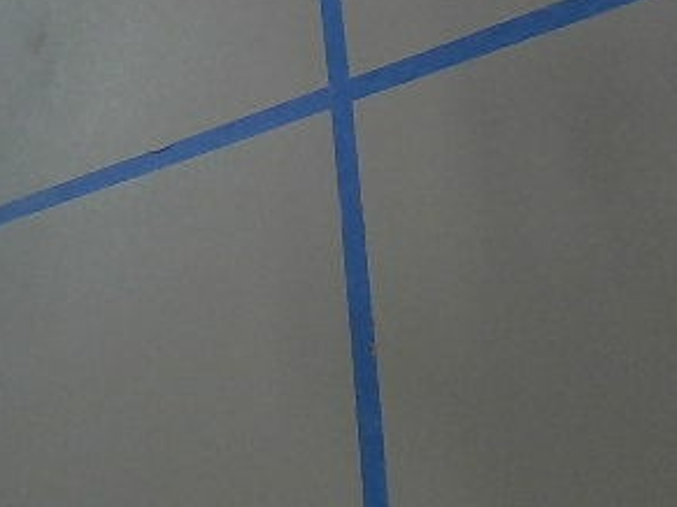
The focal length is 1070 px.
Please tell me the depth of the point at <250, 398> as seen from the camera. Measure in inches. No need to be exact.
17
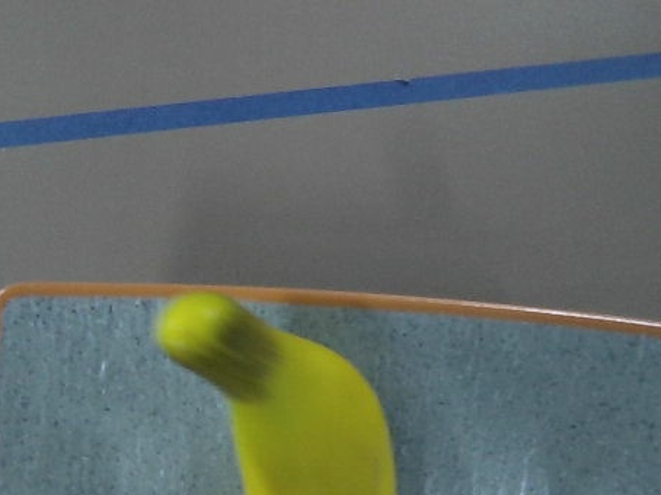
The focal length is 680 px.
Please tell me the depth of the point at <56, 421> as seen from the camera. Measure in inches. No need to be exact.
7
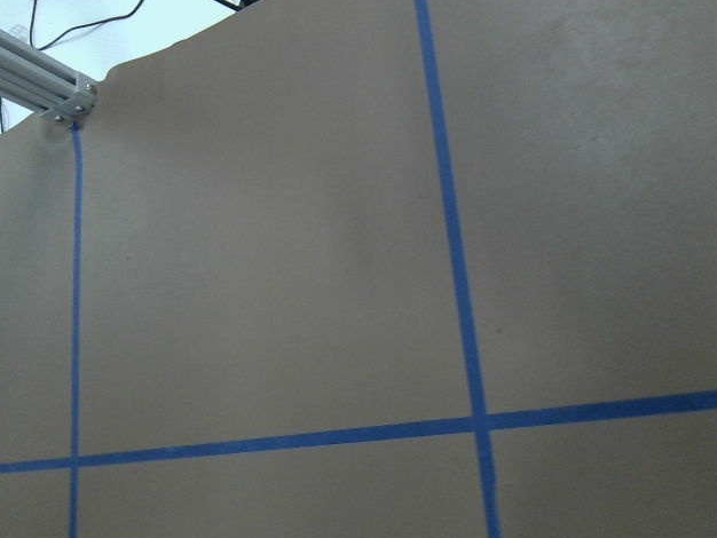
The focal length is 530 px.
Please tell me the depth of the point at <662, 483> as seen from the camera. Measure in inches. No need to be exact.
12
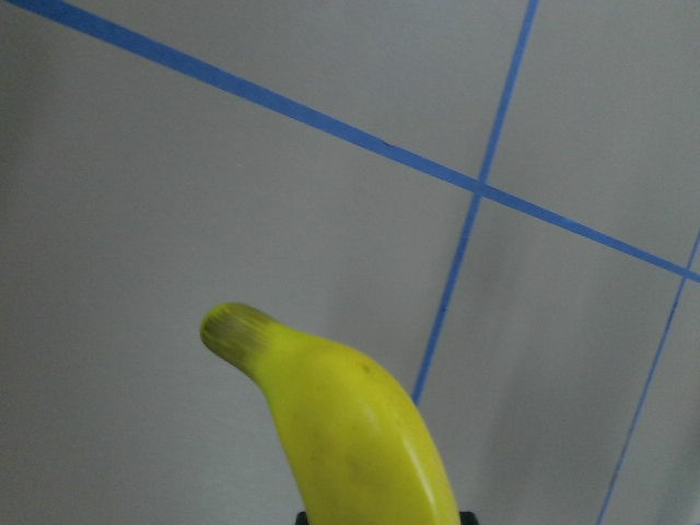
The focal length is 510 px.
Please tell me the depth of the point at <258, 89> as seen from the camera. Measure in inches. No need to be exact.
12
